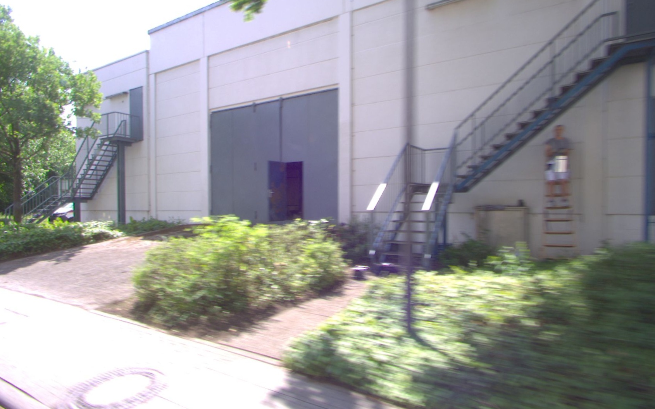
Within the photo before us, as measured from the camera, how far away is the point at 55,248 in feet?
35.1

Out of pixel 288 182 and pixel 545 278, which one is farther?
pixel 288 182

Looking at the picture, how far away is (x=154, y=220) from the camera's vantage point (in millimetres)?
15014

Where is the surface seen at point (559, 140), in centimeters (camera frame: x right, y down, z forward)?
(499, -132, 813)

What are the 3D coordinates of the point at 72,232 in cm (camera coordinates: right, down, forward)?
(-747, 81, 1123)

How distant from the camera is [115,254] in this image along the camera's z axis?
30.9ft

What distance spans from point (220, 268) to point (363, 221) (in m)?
6.48

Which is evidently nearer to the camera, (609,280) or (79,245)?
(609,280)

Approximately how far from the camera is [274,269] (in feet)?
20.1

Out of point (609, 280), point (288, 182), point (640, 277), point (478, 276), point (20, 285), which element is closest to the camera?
point (640, 277)

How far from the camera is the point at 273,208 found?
1223 centimetres

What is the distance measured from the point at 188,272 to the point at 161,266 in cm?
44

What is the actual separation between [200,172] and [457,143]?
34.1 ft

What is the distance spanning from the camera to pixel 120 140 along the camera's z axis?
54.2ft

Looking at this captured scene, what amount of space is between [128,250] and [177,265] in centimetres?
553

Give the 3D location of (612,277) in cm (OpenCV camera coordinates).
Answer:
(230, 57, 305)

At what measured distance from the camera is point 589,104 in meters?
8.12

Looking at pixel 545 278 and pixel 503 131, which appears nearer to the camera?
pixel 545 278

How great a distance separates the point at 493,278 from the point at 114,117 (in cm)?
1843

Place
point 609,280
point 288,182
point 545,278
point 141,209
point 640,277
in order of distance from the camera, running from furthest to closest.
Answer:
1. point 141,209
2. point 288,182
3. point 545,278
4. point 609,280
5. point 640,277

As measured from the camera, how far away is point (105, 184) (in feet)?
61.0

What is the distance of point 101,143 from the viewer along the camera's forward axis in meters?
16.6

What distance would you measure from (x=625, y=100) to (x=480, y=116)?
2839mm
